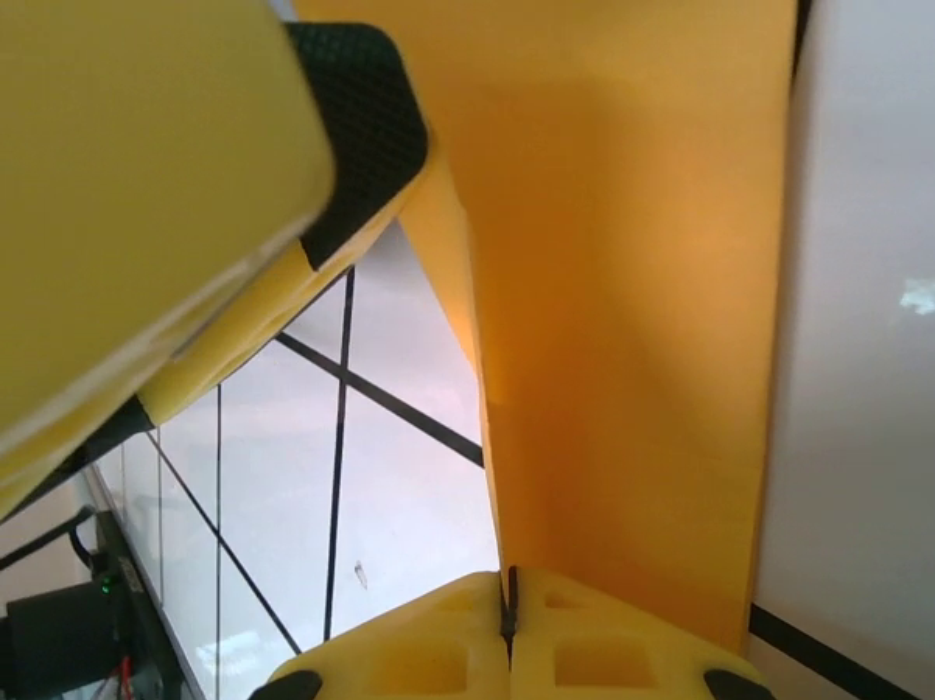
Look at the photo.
The tile at (282, 400) sits on which side of the fingers, left or right?
Left, no doubt.
Determine if the end effector, advanced 4 centimetres along its pointing direction, would still be short of the tile at (282, 400).
yes
